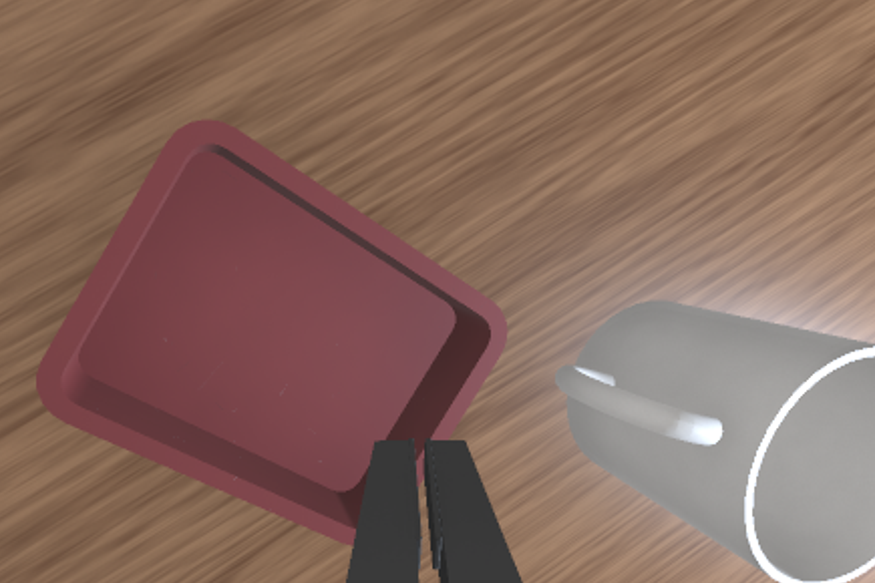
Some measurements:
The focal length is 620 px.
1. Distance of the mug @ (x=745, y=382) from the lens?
around 0.206m
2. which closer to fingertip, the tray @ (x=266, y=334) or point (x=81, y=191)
the tray @ (x=266, y=334)
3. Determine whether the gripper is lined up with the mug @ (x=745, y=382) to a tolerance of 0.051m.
no
